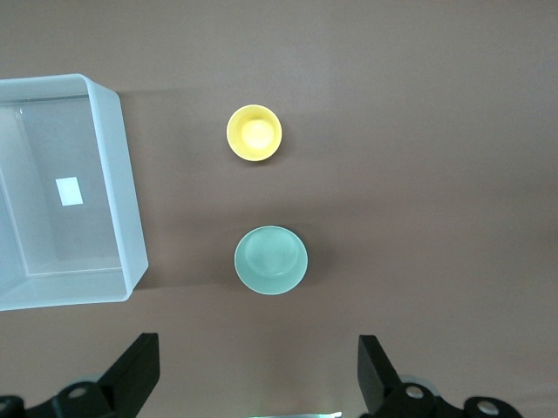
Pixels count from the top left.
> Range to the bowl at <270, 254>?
That's 59.5 cm.
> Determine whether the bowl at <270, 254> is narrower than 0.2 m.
Yes
